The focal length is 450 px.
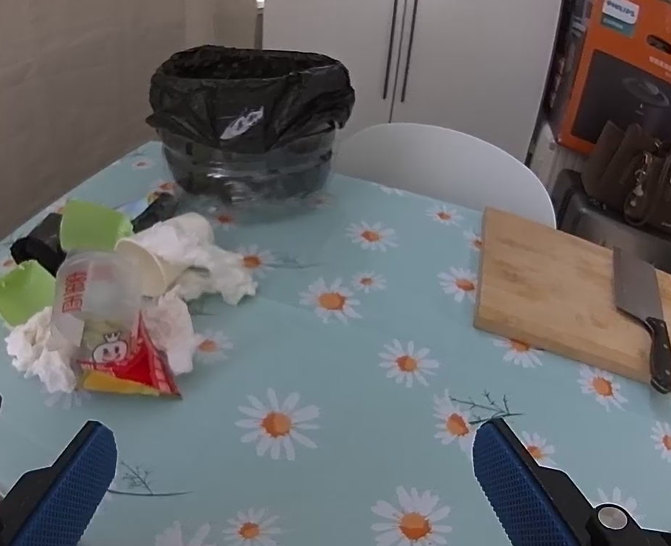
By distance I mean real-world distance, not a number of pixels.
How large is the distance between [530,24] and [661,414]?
126.5 centimetres

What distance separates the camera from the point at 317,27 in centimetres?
138.4

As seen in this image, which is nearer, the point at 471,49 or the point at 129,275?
the point at 129,275

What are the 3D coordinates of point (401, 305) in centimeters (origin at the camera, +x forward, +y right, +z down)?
(46.0, 6.9, 3.4)

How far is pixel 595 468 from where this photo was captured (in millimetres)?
319

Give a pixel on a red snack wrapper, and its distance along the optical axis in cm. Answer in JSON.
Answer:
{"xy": [139, 373], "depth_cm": 32.8}

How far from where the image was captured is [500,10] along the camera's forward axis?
1174 mm

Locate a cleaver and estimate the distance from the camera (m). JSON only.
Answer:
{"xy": [644, 319], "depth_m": 0.452}

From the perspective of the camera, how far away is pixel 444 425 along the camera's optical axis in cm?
34.8

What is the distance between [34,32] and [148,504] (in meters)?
0.815

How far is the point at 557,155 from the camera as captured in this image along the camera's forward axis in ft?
3.907

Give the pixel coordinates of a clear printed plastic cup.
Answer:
(92, 297)

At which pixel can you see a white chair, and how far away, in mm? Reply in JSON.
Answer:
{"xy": [442, 167], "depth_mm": 713}

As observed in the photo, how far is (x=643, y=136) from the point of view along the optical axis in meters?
0.848

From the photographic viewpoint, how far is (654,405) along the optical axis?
37.9cm

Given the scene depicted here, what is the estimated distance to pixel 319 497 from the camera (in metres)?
0.287

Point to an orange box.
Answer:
(644, 66)

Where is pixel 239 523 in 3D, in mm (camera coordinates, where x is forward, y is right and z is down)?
(262, -62, 170)

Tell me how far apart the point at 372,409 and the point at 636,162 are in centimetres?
97.6

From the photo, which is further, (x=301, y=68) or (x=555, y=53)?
(x=555, y=53)

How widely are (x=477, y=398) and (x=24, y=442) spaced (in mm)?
391

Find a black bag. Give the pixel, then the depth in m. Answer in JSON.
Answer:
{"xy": [251, 110], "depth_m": 0.436}

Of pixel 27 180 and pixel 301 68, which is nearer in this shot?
pixel 301 68
